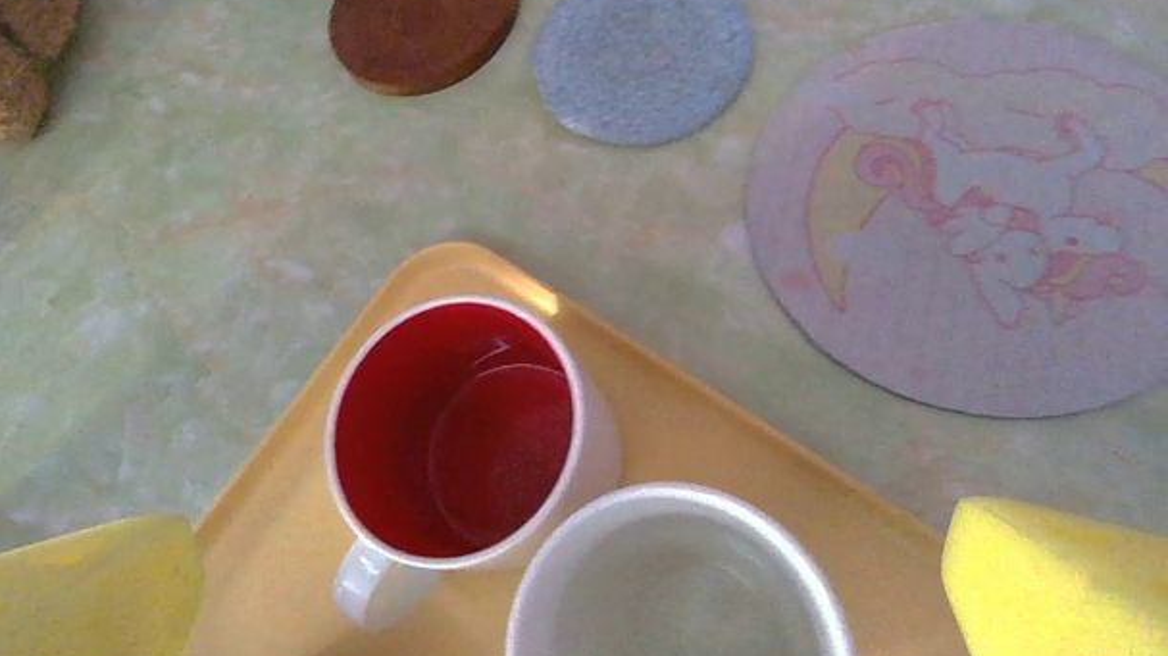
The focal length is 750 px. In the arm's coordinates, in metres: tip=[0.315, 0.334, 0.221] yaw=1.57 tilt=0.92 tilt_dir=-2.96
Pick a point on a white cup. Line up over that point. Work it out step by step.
White cup: pixel (670, 599)
Spot straight below the gripper: (704, 593)
Offset right in the picture ≈ -0.012 m
Offset up in the picture ≈ -0.002 m
Picture right, in the arm's axes = (cos(yaw), sin(yaw)) = (cos(1.57), sin(1.57)) = (0.001, 1.000)
Picture up, in the arm's axes = (-sin(yaw), cos(yaw)) = (-1.000, 0.001)
Move = offset right · picture right + offset up · picture up = -0.012 · (0.001, 1.000) + (-0.002) · (-1.000, 0.001) = (0.002, -0.012) m
Goal = tip + move = (0.315, 0.334) + (0.002, -0.012) = (0.317, 0.322) m
Length of the move = √(0.002² + (-0.012)²) = 0.012 m
Lined up before moving (within 0.02 m)? 0.012 < 0.02, so yes
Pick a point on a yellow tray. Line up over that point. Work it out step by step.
Yellow tray: pixel (272, 631)
Spot straight below the gripper: (704, 593)
Offset right in the picture ≈ -0.174 m
Offset up in the picture ≈ -0.009 m
Picture right, in the arm's axes = (cos(yaw), sin(yaw)) = (cos(1.57), sin(1.57)) = (0.001, 1.000)
Picture up, in the arm's axes = (-sin(yaw), cos(yaw)) = (-1.000, 0.001)
Move = offset right · picture right + offset up · picture up = -0.174 · (0.001, 1.000) + (-0.009) · (-1.000, 0.001) = (0.009, -0.174) m
Goal = tip + move = (0.315, 0.334) + (0.009, -0.174) = (0.324, 0.160) m
Length of the move = √(0.009² + (-0.174)²) = 0.174 m
Lined up before moving (within 0.02 m)? 0.174 ≥ 0.02, so no
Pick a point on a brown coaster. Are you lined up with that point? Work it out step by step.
Brown coaster: pixel (426, 8)
Spot straight below the gripper: (704, 593)
Offset right in the picture ≈ -0.118 m
Offset up in the picture ≈ 0.294 m
Picture right, in the arm's axes = (cos(yaw), sin(yaw)) = (cos(1.57), sin(1.57)) = (0.001, 1.000)
Picture up, in the arm's axes = (-sin(yaw), cos(yaw)) = (-1.000, 0.001)
Move = offset right · picture right + offset up · picture up = -0.118 · (0.001, 1.000) + 0.294 · (-1.000, 0.001) = (-0.294, -0.118) m
Goal = tip + move = (0.315, 0.334) + (-0.294, -0.118) = (0.021, 0.216) m
Length of the move = √((-0.294)² + (-0.118)²) = 0.317 m
Lined up (within 0.02 m)? 0.317 ≥ 0.02, so no
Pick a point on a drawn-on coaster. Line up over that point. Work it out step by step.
Drawn-on coaster: pixel (961, 181)
Spot straight below the gripper: (704, 593)
Offset right in the picture ≈ 0.121 m
Offset up in the picture ≈ 0.150 m
Picture right, in the arm's axes = (cos(yaw), sin(yaw)) = (cos(1.57), sin(1.57)) = (0.001, 1.000)
Picture up, in the arm's axes = (-sin(yaw), cos(yaw)) = (-1.000, 0.001)
Move = offset right · picture right + offset up · picture up = 0.121 · (0.001, 1.000) + 0.150 · (-1.000, 0.001) = (-0.150, 0.121) m
Goal = tip + move = (0.315, 0.334) + (-0.150, 0.121) = (0.165, 0.455) m
Length of the move = √((-0.150)² + 0.121²) = 0.193 m
Lined up before moving (within 0.02 m)? 0.193 ≥ 0.02, so no
